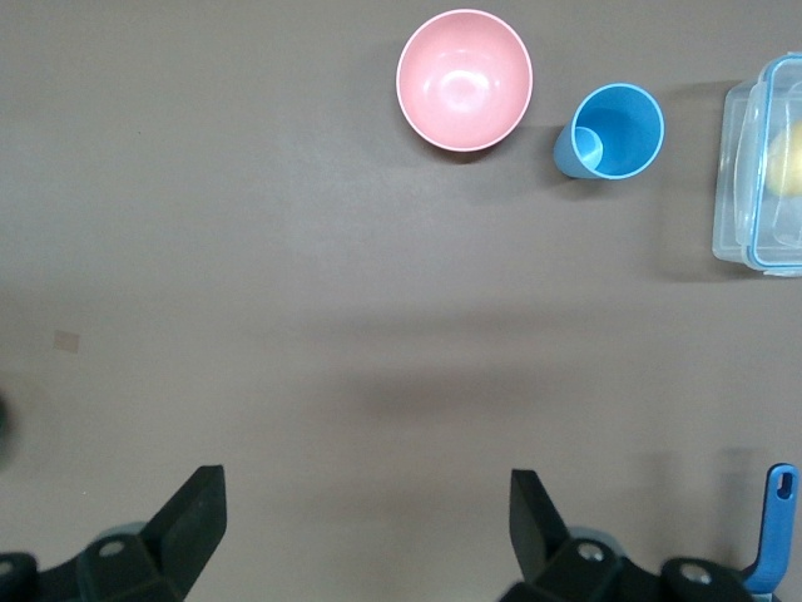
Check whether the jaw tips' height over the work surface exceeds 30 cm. Yes
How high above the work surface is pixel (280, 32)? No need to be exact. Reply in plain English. Pixel (280, 32) is 0 cm above the work surface.
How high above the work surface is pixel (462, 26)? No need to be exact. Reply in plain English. Pixel (462, 26) is 4 cm above the work surface.
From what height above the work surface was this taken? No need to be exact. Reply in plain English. The camera is 56 cm above the work surface.
